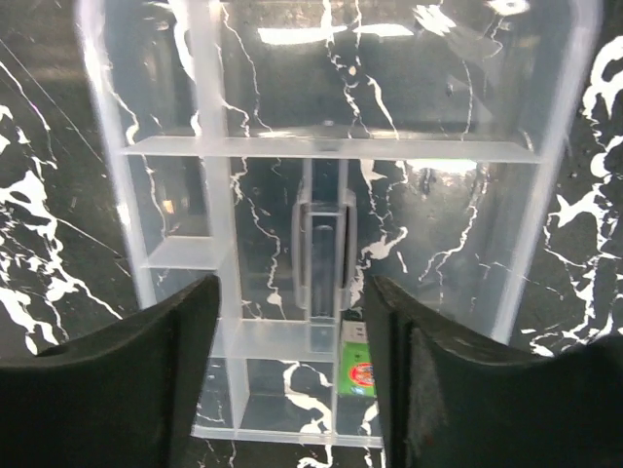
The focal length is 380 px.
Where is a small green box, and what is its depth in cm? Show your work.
Location: (355, 380)
Edges: (356, 322), (356, 395)
Size in pixels = 395 - 322 = 73 px
Real size: about 3.4 cm
Distance = focal length * real size / size in pixels = 380 * 3.4 / 73 = 17.7 cm
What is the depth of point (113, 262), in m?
0.19
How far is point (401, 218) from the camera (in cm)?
16.5
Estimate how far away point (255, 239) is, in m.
0.17
